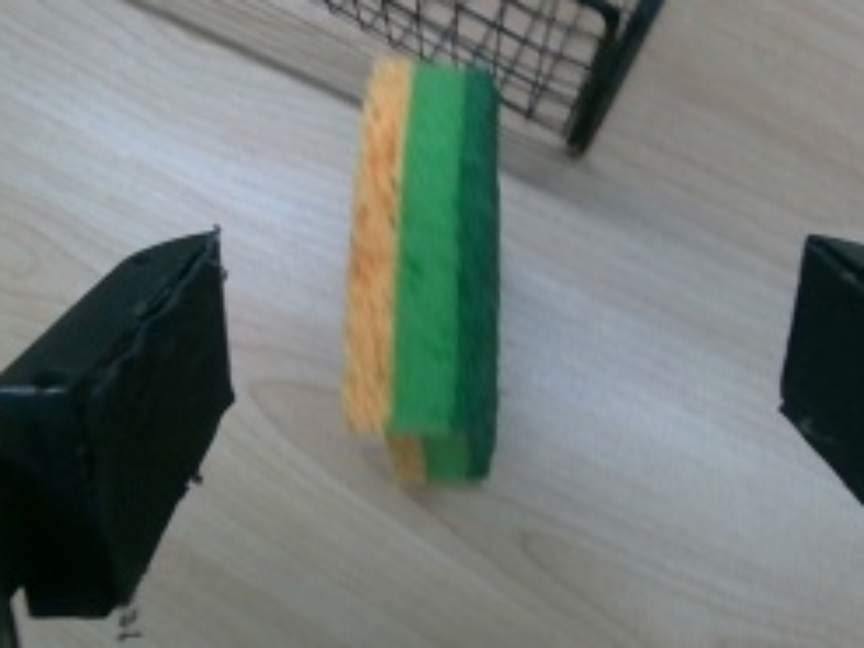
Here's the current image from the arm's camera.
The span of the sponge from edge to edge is 27 mm.
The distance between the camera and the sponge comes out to 135 mm.
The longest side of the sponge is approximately 96 mm.
